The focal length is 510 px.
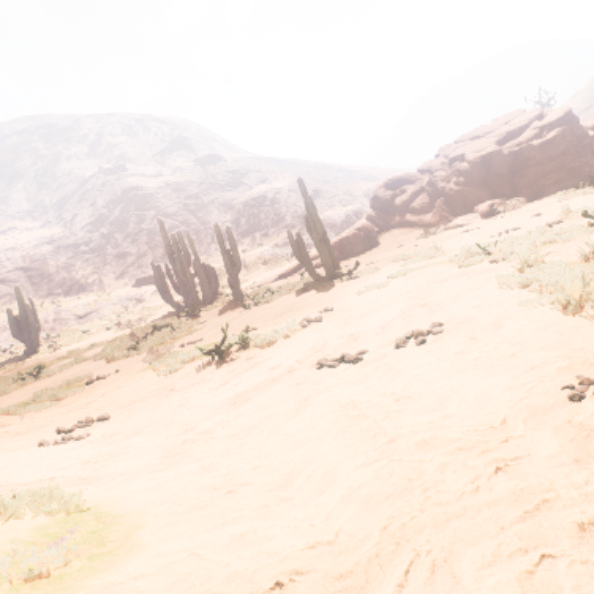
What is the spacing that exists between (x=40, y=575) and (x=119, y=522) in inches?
29.3

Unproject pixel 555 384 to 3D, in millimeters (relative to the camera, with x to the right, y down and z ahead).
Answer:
(1958, 642, 3925)

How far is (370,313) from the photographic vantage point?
9.49 metres

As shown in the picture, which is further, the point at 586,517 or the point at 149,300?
the point at 149,300

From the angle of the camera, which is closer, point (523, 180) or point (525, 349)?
point (525, 349)

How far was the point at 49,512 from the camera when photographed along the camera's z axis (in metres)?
3.97

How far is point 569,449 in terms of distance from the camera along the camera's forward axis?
10.1ft

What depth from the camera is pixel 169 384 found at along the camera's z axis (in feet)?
30.0

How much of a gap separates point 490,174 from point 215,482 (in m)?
23.9

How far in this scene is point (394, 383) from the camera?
517cm

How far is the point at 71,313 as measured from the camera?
39.2 m

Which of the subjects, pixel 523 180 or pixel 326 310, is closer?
pixel 326 310

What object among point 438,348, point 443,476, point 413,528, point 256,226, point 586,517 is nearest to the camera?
point 586,517

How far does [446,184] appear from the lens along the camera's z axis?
2644 cm

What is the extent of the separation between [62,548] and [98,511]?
61cm

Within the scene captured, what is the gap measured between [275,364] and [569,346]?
428 centimetres

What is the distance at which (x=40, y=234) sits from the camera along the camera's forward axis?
69401mm

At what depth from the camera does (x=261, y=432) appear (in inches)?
204

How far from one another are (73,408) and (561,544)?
923 centimetres

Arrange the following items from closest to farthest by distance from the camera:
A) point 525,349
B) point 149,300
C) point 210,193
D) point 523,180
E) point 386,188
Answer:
point 525,349 < point 523,180 < point 386,188 < point 149,300 < point 210,193

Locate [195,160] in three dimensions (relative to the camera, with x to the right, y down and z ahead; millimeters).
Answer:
(-16028, -21706, 77497)

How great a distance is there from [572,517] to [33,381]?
61.1ft

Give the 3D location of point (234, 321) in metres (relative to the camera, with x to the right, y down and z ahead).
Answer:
(-1.92, 0.67, 15.75)
